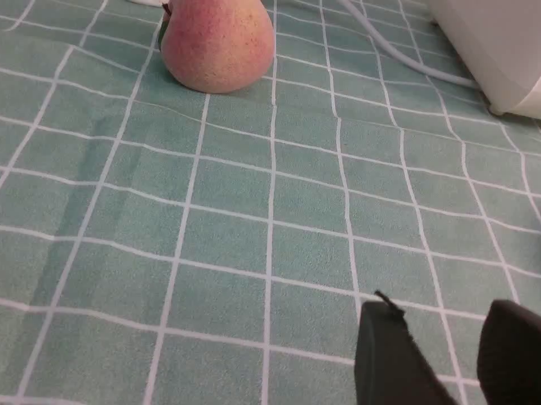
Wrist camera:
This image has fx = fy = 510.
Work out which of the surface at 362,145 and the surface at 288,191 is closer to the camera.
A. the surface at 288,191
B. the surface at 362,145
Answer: A
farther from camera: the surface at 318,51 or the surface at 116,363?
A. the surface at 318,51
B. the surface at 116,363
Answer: A
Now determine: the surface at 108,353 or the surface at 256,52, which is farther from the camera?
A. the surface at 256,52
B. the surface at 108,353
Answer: A
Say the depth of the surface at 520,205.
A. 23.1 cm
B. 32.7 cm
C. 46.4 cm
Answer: B
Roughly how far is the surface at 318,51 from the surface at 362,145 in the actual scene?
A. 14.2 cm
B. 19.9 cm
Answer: A
